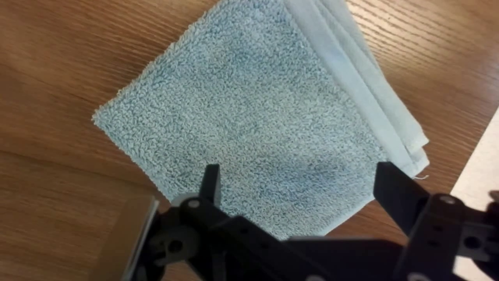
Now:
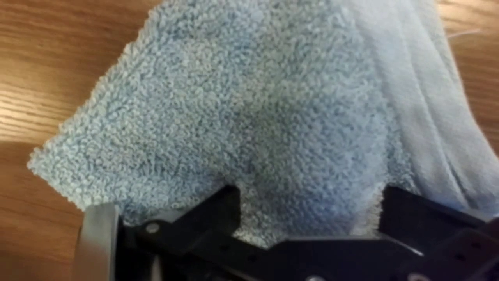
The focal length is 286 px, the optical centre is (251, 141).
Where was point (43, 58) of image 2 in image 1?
out of view
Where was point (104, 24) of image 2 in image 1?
out of view
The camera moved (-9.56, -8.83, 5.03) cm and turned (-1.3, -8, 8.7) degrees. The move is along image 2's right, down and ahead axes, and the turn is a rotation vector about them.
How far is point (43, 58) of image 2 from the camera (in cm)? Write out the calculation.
In image 1: out of view, so can't triangulate
Depth by eye ~ 14.4 cm
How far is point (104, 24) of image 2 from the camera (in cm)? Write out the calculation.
In image 1: out of view, so can't triangulate
Depth by eye ~ 13.8 cm
